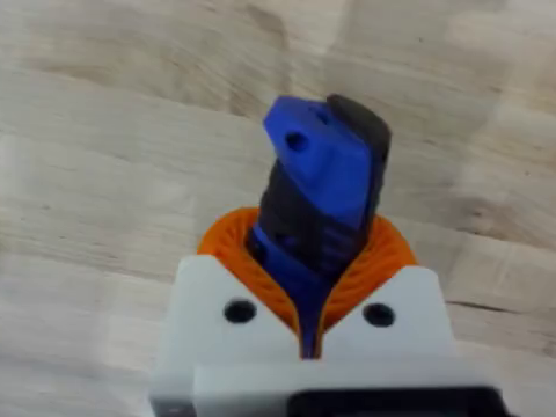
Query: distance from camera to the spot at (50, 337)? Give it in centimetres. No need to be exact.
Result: It's 35 cm away.
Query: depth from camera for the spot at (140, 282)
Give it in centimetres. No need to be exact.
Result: 32 cm.
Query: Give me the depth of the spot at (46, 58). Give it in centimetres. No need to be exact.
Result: 26 cm or so.
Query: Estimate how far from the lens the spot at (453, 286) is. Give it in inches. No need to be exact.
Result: Close to 13 in.
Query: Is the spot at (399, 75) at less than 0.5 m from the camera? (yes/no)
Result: yes
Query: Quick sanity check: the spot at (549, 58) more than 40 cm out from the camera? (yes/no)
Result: no
